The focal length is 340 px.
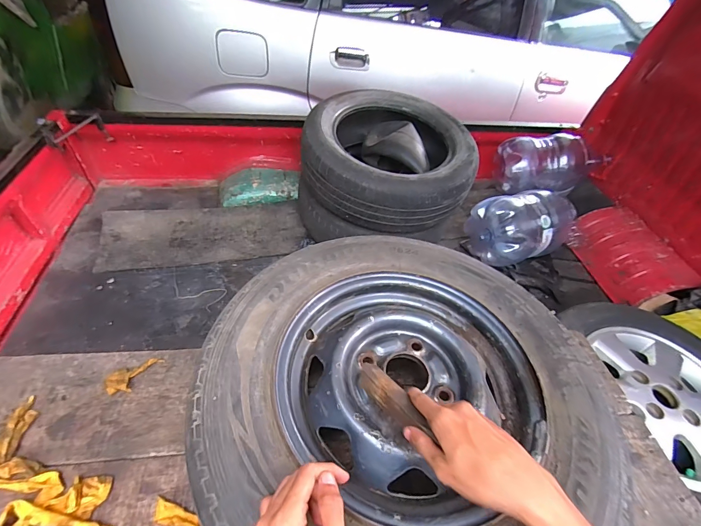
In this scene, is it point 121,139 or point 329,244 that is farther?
point 121,139

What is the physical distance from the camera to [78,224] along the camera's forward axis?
1224 mm

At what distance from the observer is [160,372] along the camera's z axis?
579 millimetres

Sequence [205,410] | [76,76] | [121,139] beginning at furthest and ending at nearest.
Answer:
[76,76], [121,139], [205,410]

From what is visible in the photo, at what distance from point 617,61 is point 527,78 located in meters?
0.429

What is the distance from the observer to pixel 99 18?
1300mm

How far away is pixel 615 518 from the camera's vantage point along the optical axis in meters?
0.355

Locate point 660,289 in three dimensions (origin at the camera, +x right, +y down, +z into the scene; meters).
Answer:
(1.012, 0.085, 1.123)

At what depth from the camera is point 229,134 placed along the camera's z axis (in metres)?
1.373

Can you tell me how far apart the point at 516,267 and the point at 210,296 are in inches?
40.96

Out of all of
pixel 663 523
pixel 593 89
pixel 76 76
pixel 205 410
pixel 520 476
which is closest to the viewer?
pixel 520 476

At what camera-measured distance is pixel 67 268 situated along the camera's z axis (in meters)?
1.079

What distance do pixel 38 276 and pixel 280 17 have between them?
1240mm

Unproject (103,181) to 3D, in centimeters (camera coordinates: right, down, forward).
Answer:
(-99.2, -32.9, 138.2)

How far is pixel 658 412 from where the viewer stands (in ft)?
2.509

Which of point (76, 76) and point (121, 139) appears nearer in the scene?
point (121, 139)

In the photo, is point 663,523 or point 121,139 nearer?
point 663,523

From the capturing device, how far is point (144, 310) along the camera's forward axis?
3.358 feet

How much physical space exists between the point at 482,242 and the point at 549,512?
1016 millimetres

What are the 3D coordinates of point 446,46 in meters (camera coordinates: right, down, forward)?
(0.444, -1.005, 1.598)

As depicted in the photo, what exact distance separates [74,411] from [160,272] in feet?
2.148

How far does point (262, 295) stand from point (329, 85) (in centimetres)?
127.7

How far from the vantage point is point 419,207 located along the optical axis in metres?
0.977
